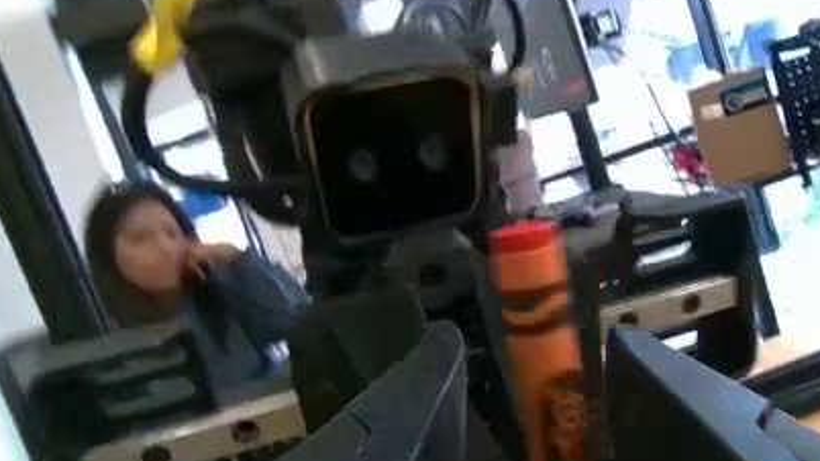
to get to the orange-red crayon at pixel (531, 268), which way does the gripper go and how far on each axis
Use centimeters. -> 0.4 cm to the left; 2.2 cm up; 1.7 cm back.
